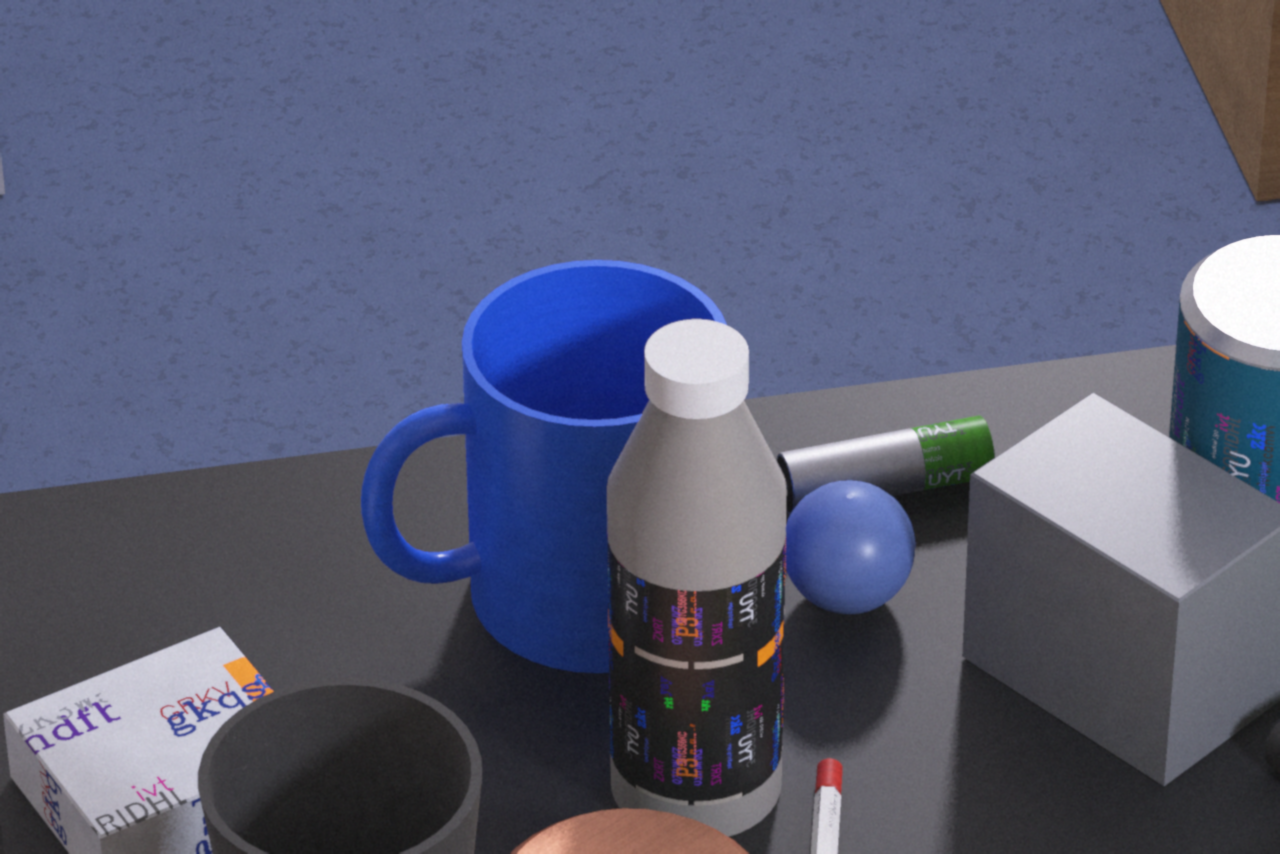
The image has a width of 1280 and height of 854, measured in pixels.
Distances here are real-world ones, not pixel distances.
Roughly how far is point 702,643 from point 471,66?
1986 millimetres

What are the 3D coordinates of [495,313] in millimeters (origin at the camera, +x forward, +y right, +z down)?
(1602, -46, -36)

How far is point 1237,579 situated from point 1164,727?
5.2 centimetres

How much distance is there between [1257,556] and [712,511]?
182mm

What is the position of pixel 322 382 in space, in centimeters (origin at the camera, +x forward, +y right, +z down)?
(319.4, -20.0, -2.8)

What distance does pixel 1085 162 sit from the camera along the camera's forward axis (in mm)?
3370

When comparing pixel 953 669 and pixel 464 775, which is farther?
pixel 953 669

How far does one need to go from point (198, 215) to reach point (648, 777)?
1.83 meters

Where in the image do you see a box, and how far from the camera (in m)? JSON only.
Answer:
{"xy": [1125, 587], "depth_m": 1.538}

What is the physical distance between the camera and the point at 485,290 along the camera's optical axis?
10.715 feet

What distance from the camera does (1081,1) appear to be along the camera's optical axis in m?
3.52

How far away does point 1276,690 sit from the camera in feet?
5.23

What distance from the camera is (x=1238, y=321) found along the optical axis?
1554mm

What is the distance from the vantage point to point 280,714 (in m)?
1.44

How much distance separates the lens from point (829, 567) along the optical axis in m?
1.61

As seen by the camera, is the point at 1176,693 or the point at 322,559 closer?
the point at 1176,693

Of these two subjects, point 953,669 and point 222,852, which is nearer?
point 222,852

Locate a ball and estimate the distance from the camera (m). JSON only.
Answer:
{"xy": [849, 547], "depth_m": 1.606}

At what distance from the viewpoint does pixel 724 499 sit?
1475 mm
